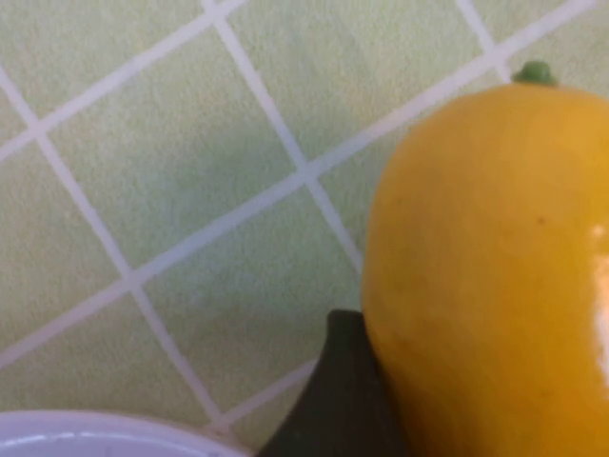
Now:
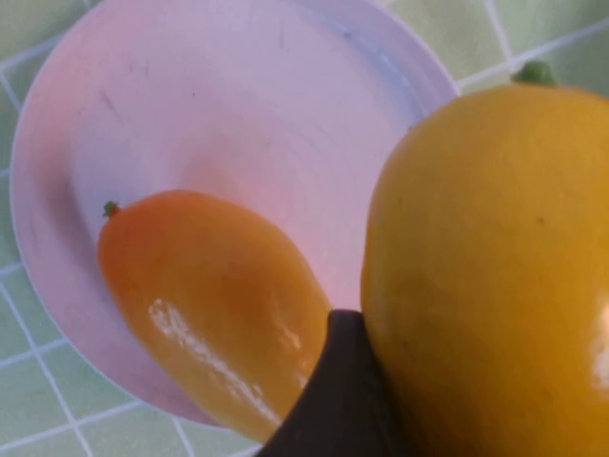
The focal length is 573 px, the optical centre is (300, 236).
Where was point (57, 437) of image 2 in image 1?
out of view
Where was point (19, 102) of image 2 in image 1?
out of view
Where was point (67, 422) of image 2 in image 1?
out of view
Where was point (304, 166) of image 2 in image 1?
out of view
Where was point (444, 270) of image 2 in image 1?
moved
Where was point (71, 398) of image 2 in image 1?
out of view
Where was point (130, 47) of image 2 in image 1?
out of view
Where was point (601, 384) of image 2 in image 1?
moved
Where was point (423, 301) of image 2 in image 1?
moved
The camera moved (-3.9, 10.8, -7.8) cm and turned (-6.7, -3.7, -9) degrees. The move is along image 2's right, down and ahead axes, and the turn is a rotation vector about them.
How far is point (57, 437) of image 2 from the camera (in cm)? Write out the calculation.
In image 1: out of view, so can't triangulate
Depth by eye ~ 28.1 cm
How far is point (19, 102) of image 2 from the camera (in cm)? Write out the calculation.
In image 1: out of view, so can't triangulate
Depth by eye ~ 25.1 cm
